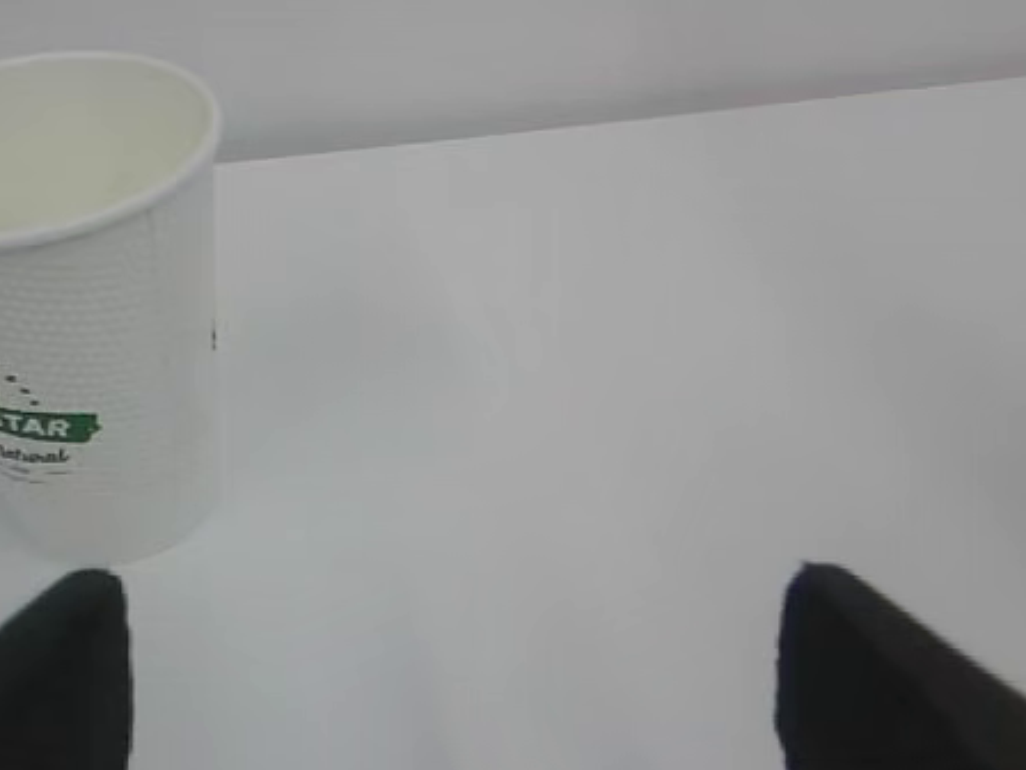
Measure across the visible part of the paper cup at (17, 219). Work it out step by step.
Physical size: about 11.6 cm
Edges: (14, 511), (20, 57)
Apparent size = sqrt((20 - 14)^2 + (511 - 57)^2) = 454 px
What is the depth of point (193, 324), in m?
0.278
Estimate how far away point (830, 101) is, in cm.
52.1
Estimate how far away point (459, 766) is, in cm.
25.7
